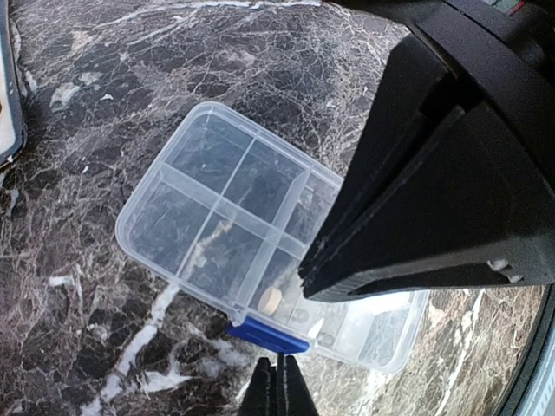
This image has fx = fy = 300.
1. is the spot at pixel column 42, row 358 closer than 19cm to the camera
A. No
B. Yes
B
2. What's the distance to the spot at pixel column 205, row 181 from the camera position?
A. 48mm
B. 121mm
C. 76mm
B
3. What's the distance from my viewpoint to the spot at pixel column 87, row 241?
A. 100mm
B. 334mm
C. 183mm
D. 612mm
A
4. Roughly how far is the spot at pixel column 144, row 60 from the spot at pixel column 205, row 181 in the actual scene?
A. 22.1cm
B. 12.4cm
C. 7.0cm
C
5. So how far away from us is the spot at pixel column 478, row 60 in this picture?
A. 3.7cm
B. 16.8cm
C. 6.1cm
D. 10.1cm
A
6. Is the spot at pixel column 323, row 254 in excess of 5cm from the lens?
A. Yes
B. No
A
